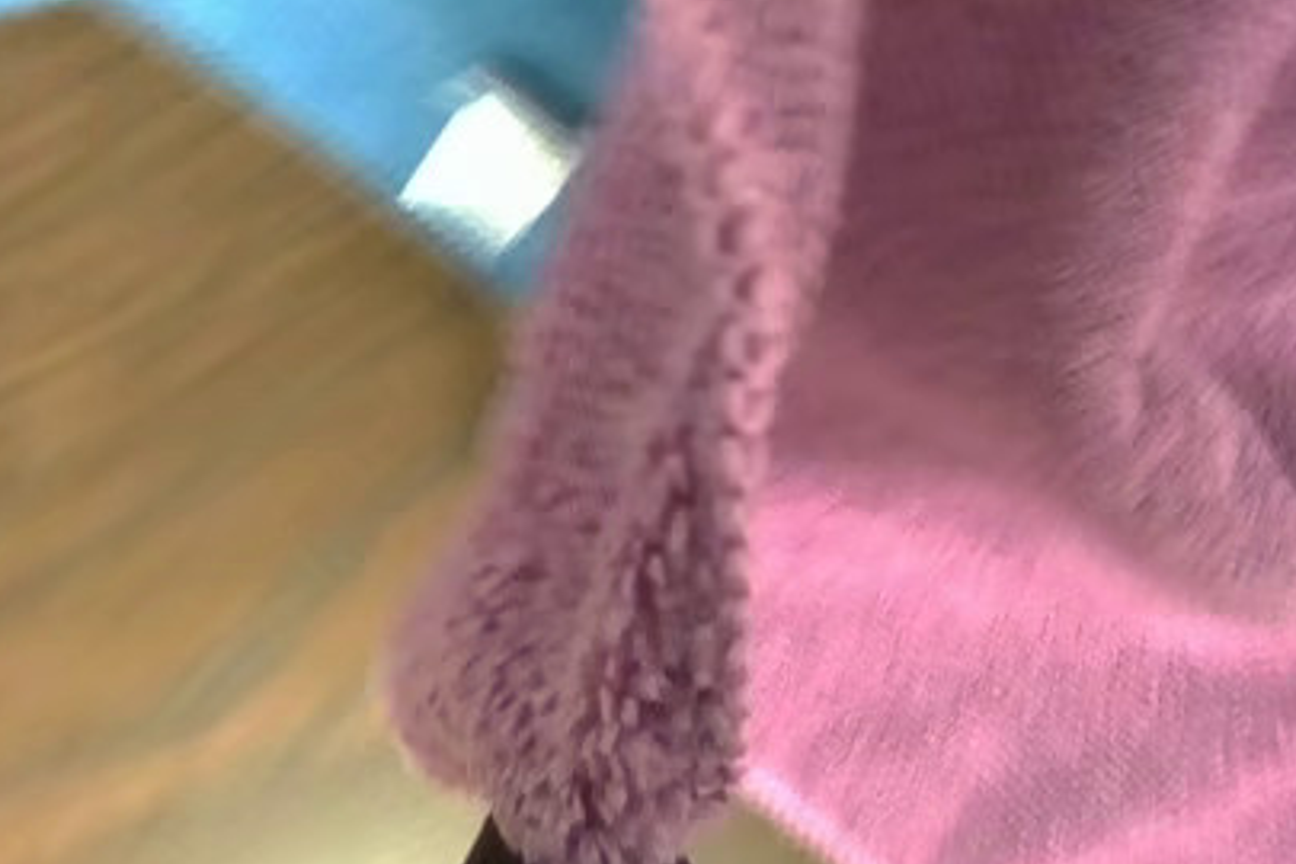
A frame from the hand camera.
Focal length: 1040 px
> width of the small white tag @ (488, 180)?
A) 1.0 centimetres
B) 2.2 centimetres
B) 2.2 centimetres
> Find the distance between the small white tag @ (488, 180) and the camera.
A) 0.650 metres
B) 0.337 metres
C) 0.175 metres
C) 0.175 metres
